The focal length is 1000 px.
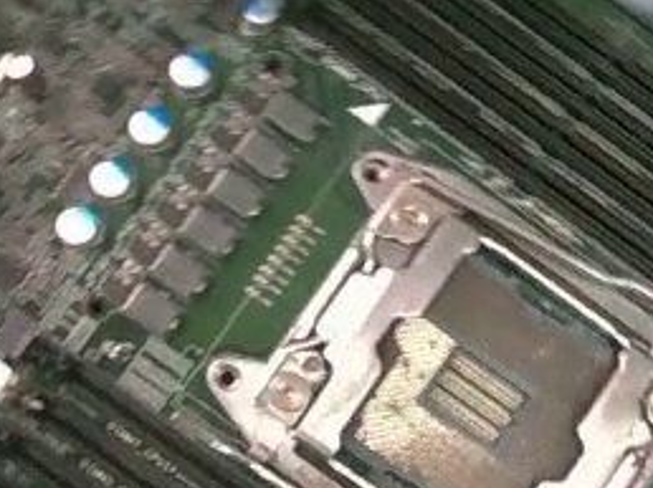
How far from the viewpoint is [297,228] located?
22.4cm

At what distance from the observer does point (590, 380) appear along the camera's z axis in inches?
8.76

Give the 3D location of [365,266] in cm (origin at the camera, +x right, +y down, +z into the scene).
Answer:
(0.8, 0.5, 22.1)

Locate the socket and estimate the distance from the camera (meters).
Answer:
[474, 398], 0.221 meters

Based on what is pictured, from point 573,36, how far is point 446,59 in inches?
1.13

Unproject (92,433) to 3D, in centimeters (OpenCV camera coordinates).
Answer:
(-5.0, 4.1, 20.9)

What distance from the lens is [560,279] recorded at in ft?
0.745

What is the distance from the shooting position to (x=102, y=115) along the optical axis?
224 millimetres

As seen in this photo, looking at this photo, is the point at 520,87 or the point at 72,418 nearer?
the point at 72,418

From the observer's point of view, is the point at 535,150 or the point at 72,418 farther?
the point at 535,150

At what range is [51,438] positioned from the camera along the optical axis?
212mm

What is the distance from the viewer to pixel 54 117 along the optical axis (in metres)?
0.223

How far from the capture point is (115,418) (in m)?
0.212

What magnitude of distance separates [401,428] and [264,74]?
0.277ft

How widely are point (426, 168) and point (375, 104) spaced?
0.062 ft

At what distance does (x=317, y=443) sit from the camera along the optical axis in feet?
0.687

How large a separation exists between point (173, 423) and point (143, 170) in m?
0.057
